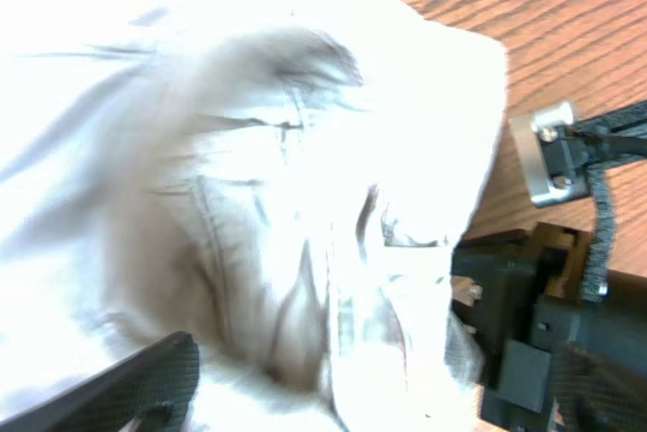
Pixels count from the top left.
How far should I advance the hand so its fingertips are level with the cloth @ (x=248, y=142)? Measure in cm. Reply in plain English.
The cloth @ (x=248, y=142) lies ahead of the gripper tips, along the gripper axis, by 10 cm.

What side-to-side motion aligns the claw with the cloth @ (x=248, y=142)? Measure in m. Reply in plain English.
The TCP must translate sideways to align with the cloth @ (x=248, y=142), by 0.06 m to the left.

